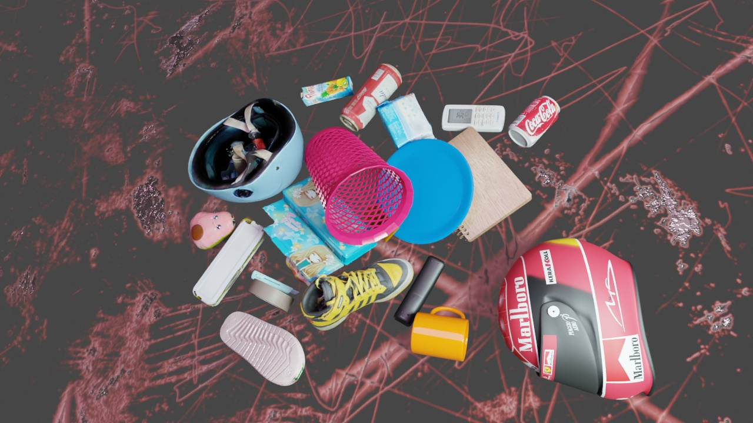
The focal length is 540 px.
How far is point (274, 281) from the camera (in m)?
1.159
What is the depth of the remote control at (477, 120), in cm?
120.6
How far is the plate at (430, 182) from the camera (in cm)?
114.1
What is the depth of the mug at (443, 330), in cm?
102.7
